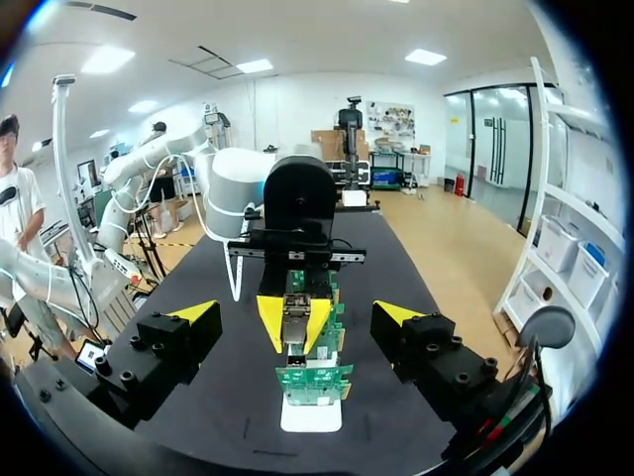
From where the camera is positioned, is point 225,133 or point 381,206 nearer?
point 381,206

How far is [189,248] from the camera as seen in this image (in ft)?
7.333

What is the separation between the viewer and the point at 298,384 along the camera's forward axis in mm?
158

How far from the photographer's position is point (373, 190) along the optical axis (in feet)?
12.363

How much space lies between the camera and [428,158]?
3.852m

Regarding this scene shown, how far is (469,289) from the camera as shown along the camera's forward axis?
1.243 m

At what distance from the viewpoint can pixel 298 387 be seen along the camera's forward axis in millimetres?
161

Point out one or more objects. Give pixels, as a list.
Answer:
- optical module (294, 318)

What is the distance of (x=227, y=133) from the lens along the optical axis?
3852 millimetres

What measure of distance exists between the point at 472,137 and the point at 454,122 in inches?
24.17

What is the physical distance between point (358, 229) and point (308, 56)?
3.568 metres

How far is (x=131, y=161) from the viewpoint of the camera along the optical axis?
54.0cm

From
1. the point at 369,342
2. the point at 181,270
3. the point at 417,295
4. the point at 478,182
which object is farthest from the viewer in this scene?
the point at 478,182

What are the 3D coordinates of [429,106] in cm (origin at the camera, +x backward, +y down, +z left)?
(-335.3, -273.4, -273.9)

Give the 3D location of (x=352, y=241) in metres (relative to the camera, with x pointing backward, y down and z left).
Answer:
(-0.628, 0.030, -0.147)

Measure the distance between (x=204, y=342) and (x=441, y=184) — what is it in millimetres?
5281

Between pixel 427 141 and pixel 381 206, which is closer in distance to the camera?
pixel 381 206

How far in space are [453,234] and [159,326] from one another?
8.885 ft
